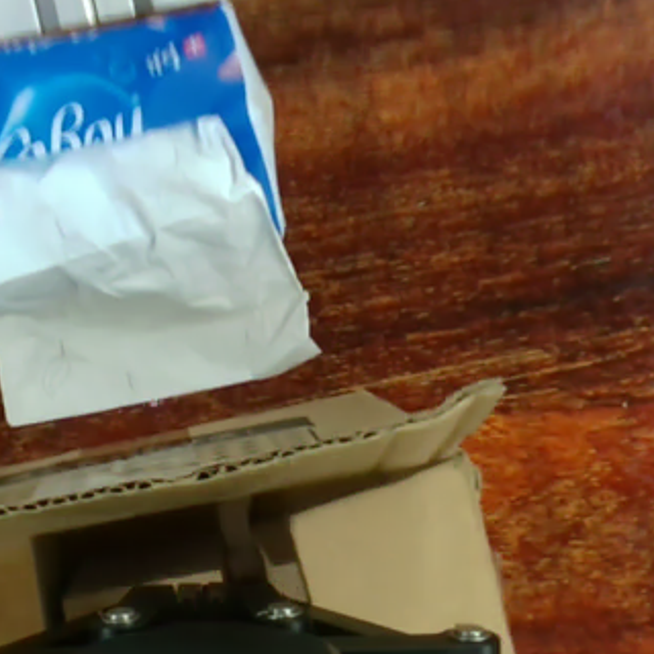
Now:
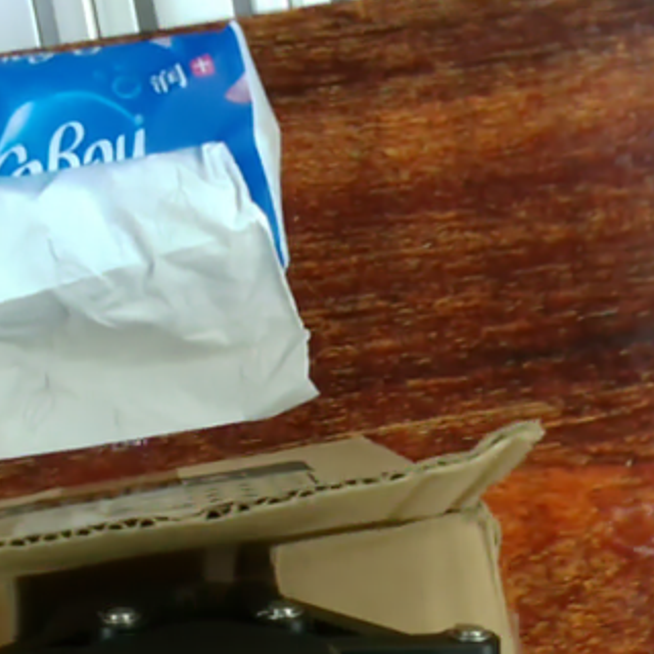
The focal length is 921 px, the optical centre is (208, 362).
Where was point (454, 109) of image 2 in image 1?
[445, 71]
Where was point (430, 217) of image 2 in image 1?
[424, 177]
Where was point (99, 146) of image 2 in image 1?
[98, 125]
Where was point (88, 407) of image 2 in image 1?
[103, 373]
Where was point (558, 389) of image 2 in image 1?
[554, 336]
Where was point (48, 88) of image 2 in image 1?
[47, 74]
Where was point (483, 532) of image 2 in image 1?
[466, 479]
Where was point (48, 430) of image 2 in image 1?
[65, 396]
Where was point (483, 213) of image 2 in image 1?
[475, 170]
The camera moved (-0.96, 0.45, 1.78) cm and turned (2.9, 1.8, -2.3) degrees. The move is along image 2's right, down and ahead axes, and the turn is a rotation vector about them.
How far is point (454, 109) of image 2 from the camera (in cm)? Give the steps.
Same point in image 1: (445, 71)
Lens distortion: small
With the camera's turn undone = (445, 71) rotated by (-2.9, -1.8, 2.3) degrees = (422, 132)
Parallax in x = 422 − 454 = -32 px
Pixels from centre = 422 − 208 = 214 px
Depth = (focal length × move right − pixels from centre × move ahead) / parallax = (921 × (-0.96) − 214 × 1.78) / (-32) = (-884.16 − 380.92) / (-32) = -1265.08 / (-32) = 39.5 cm
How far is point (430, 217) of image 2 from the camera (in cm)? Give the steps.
Same point in image 1: (424, 177)
Lens distortion: small
With the camera's turn undone = (424, 177) rotated by (-2.9, -1.8, 2.3) degrees = (398, 234)
Parallax in x = 398 − 430 = -32 px
Pixels from centre = 398 − 208 = 190 px
Depth = (focal length × move right − pixels from centre × move ahead) / parallax = (921 × (-0.96) − 190 × 1.78) / (-32) = (-884.16 − 338.2) / (-32) = -1222.36 / (-32) = 38.2 cm
